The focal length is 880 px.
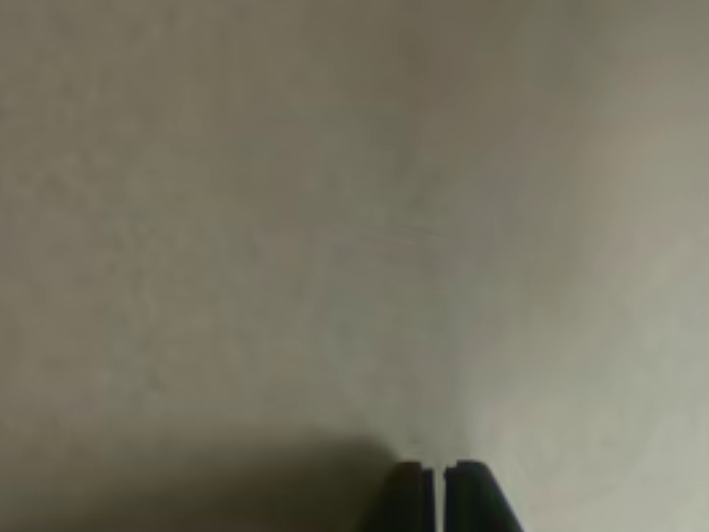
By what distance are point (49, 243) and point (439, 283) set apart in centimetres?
4.6

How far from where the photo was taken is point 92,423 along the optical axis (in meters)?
0.10

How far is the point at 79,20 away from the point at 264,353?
4.2 cm

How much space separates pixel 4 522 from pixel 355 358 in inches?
1.60

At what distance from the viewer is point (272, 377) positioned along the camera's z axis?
0.341 feet

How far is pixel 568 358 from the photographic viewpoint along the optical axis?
0.12m

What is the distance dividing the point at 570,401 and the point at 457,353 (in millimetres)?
19

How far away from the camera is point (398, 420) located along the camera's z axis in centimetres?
10.9

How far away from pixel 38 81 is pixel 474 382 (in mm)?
62

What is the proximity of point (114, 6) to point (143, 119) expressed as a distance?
0.01 m

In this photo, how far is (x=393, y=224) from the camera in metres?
0.11

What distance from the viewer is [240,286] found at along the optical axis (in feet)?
0.34

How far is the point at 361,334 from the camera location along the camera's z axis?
108 millimetres

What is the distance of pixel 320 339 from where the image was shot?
10.6 centimetres

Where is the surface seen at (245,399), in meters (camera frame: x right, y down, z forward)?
(-0.012, 0.015, 0.103)

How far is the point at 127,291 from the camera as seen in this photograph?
0.325ft

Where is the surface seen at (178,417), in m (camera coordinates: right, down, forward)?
(-0.019, 0.017, 0.101)

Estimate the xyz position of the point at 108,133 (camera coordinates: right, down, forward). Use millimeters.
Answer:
(-27, -15, 98)
